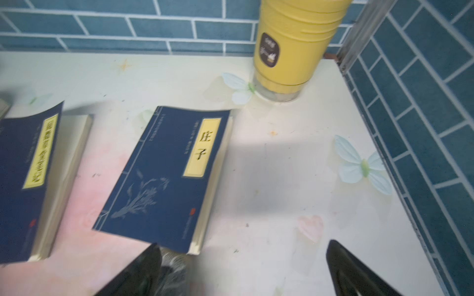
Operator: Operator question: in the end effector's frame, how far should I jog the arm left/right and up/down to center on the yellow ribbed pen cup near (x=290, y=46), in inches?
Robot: To center the yellow ribbed pen cup near (x=290, y=46) on the tool axis, the gripper moves 2.8 in to the right and 4.1 in up.
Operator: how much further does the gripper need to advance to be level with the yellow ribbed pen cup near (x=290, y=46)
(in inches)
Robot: It's 7.9 in.
